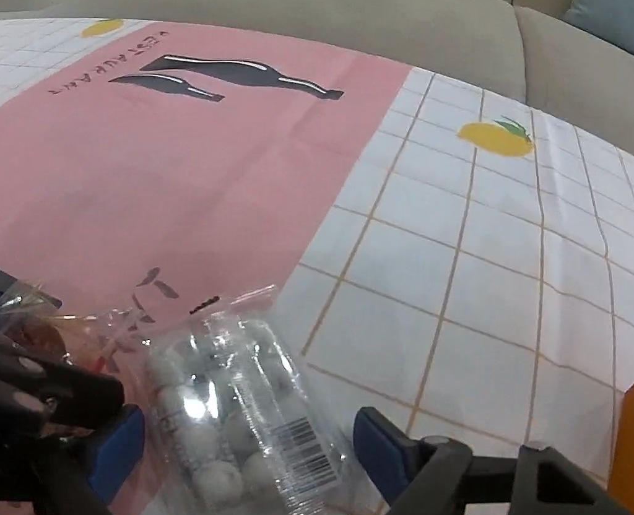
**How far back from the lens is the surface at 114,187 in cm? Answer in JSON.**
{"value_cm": 24.2}

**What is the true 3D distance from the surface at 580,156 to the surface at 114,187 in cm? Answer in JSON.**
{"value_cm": 36.2}

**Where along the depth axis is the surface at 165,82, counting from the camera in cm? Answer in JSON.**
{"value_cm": 34.3}

